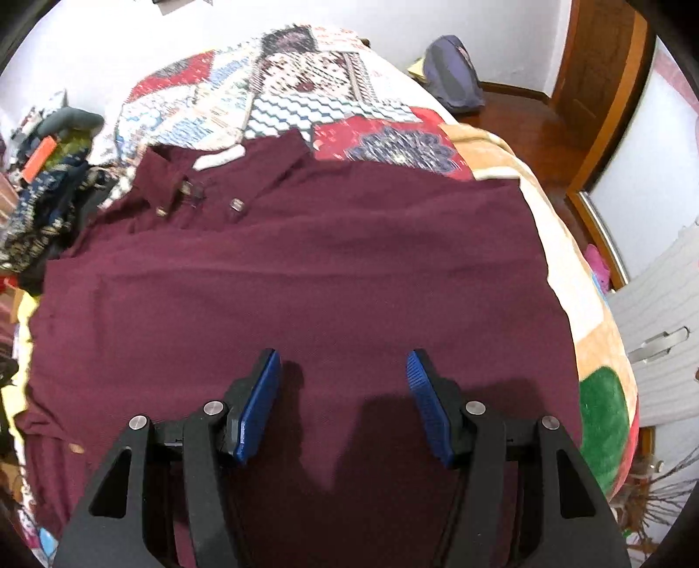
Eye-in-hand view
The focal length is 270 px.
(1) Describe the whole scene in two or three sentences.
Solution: A maroon garment with a collar is spread out over a colourful patterned cover, with two black and blue gripper fingers reaching over it. A pile of clothes is heaped on the left, and a grey backpack sits in the background. On the right are a wooden door and a pale cabinet-like surface with a metal handle.
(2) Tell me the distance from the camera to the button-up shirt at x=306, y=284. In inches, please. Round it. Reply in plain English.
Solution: From the viewpoint of this photo, the button-up shirt at x=306, y=284 is 6 inches away.
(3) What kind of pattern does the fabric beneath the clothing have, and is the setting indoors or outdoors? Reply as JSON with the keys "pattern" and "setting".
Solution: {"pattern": "multicoloured patchwork", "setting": "indoors"}
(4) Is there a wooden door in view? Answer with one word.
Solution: Yes
